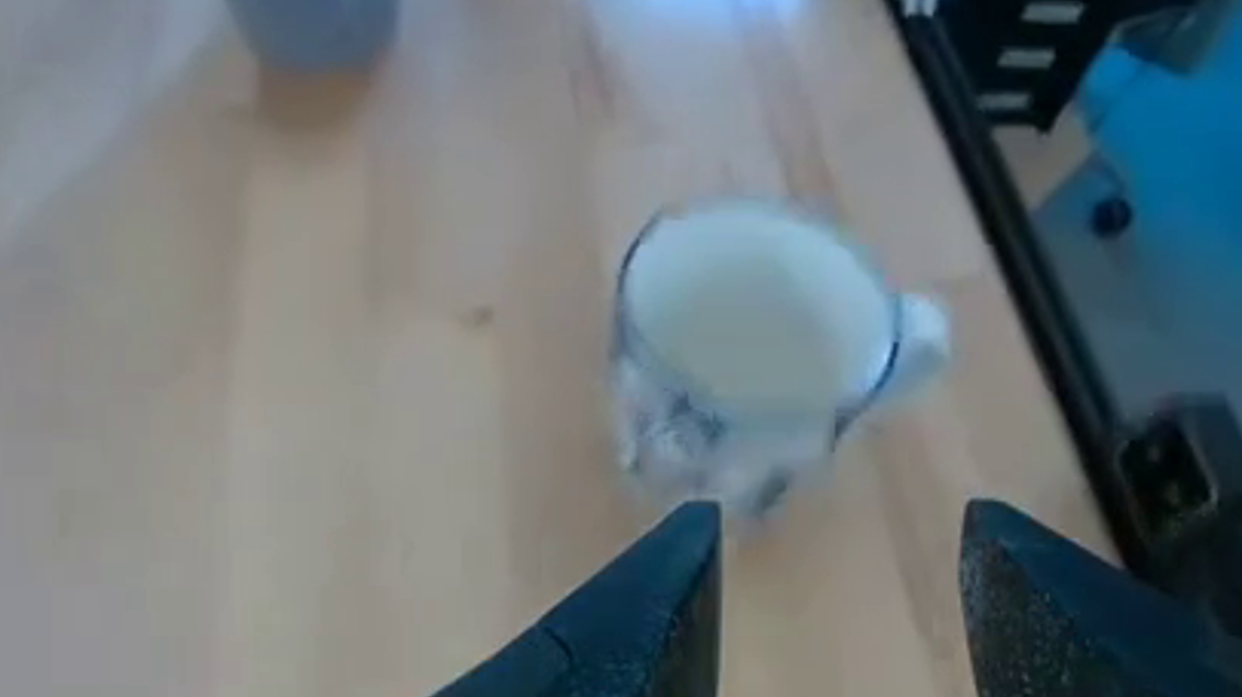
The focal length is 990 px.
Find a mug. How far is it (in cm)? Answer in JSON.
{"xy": [775, 340], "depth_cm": 30.3}
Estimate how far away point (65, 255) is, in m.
0.374
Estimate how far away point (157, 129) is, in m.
0.415
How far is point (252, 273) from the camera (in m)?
0.386
